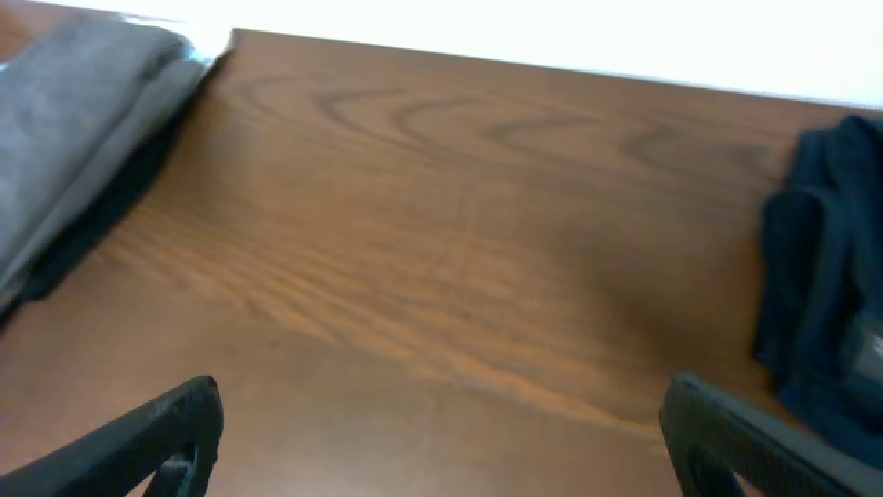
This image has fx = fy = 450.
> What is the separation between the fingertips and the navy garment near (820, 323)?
About 13.2 inches.
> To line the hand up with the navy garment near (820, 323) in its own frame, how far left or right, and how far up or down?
10.2 inches to the right / 4.0 inches down.
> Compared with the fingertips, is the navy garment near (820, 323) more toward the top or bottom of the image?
Top.
